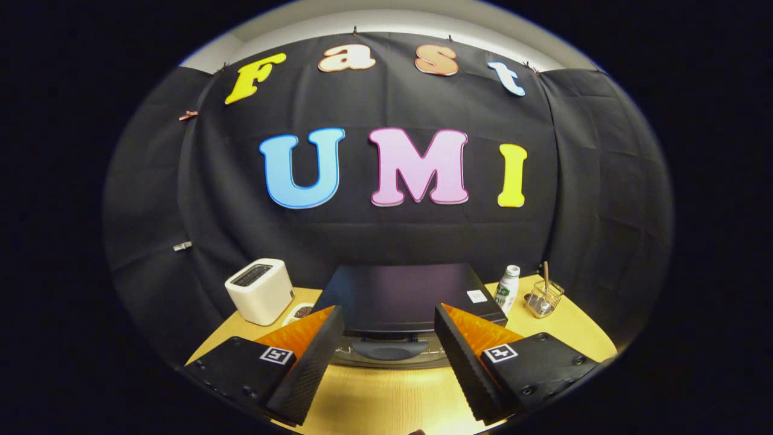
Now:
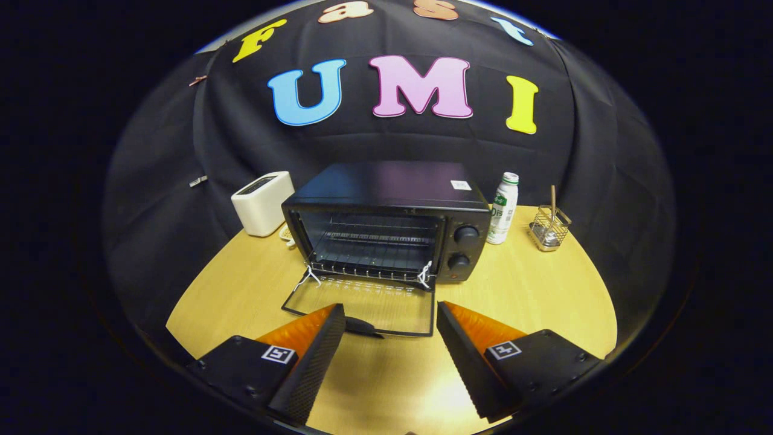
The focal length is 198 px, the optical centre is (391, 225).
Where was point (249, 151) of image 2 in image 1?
[237, 227]
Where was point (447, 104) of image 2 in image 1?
[444, 189]
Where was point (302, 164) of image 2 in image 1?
[297, 254]
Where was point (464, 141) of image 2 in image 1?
[459, 225]
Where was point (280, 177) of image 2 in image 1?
[276, 268]
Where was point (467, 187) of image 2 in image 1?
[483, 297]
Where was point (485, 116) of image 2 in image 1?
[478, 196]
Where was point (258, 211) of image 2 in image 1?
[257, 304]
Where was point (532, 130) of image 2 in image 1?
[521, 202]
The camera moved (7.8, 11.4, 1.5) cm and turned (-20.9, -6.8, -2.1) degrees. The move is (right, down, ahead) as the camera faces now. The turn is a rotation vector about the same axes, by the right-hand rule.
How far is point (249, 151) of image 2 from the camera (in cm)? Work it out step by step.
Match in image 1: (237, 227)
Lens distortion: too large to triangulate
Depth ~ 60.5 cm
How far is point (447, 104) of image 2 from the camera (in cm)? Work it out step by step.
Match in image 1: (444, 189)
Lens distortion: too large to triangulate
Depth ~ 54.8 cm
